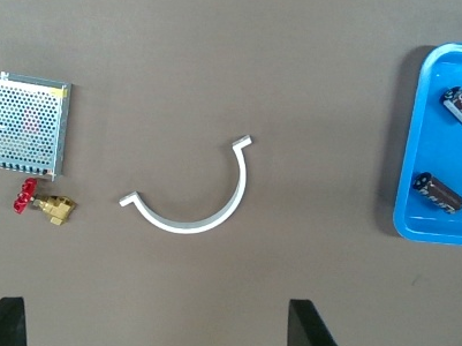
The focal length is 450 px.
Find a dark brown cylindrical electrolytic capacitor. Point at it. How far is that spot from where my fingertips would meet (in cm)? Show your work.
Where the fingertips would meet: at (156, 323), depth ≈ 16.4 cm
Dark brown cylindrical electrolytic capacitor: at (428, 183), depth ≈ 58.7 cm
Forward = object depth − fingertip depth = 58.7 − 16.4 = 42.3 cm
Right of the fingertips ≈ 33.2 cm
Down from the fingertips ≈ -2.4 cm
Straight-line distance = √(forward² + right² + down²) = √(42.3² + 33.2² + (-2.4)²) = 53.8 cm
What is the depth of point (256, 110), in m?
0.61
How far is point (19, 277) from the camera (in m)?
0.67
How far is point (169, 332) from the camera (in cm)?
67.7
